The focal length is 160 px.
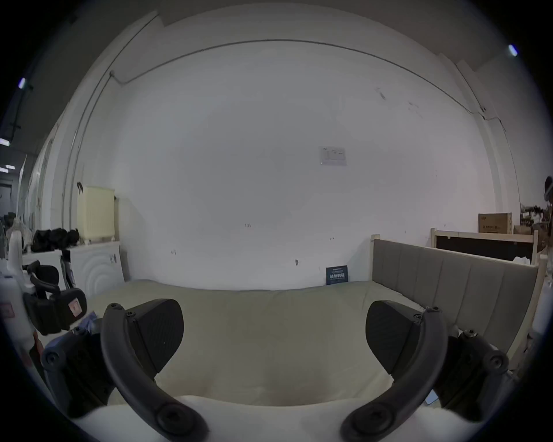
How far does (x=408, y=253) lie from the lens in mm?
691

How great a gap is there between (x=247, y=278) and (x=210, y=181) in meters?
0.77

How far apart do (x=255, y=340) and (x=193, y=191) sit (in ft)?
3.57

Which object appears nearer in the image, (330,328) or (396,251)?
(330,328)

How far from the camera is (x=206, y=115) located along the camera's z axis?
115.1 centimetres

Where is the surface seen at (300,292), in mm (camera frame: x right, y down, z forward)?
(161, 475, 1026)

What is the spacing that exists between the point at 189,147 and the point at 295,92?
105.0cm

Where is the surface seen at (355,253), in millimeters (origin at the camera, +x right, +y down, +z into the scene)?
(609, 251, 1169)

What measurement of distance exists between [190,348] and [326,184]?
1.26m

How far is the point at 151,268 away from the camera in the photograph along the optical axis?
3.744ft

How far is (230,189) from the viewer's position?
1159 millimetres

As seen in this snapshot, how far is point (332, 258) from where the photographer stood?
1.17m

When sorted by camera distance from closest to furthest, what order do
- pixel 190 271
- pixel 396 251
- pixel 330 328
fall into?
pixel 330 328 < pixel 396 251 < pixel 190 271

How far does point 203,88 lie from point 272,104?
2.387 feet

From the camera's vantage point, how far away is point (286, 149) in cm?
117.1

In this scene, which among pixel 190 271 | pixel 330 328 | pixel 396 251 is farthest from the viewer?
pixel 190 271

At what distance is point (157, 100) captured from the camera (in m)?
1.13

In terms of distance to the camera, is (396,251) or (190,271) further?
(190,271)

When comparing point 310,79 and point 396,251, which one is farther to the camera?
point 310,79

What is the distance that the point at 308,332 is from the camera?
581mm

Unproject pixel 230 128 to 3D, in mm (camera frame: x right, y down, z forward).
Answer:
(-369, -742, 1159)

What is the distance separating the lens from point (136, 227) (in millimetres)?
1148

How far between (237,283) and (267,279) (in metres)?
0.23
